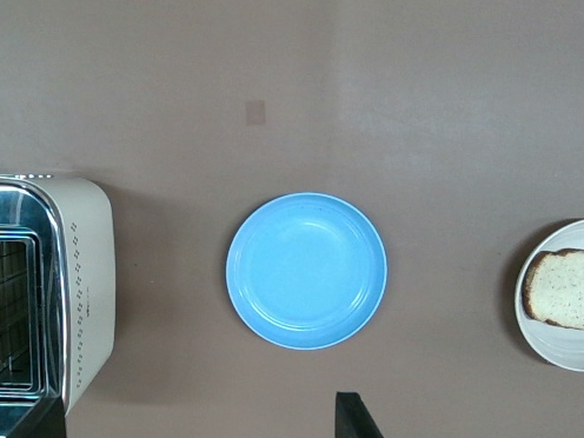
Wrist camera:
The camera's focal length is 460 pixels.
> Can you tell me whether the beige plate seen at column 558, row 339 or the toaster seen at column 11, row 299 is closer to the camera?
the toaster
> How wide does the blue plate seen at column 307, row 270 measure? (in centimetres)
approx. 20.2 centimetres
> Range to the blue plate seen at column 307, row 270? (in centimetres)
approx. 58.0 centimetres
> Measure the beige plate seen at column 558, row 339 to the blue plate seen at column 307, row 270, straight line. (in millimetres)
approx. 337 millimetres
